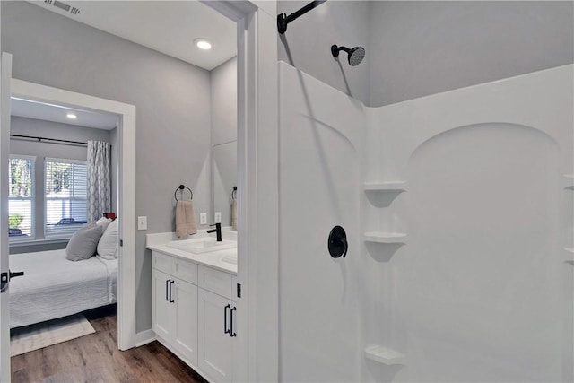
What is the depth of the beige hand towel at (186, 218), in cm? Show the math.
Edge pixels: (185, 200), (186, 236)
Actual size ≈ 35.0 cm
Apparent size = √((186 - 185)² + (236 - 200)²) = 36 px
Focal length ≈ 290 px
Distance from the camera = focal length · actual size / apparent size = 290 · 35.0 / 36 = 281.9 cm
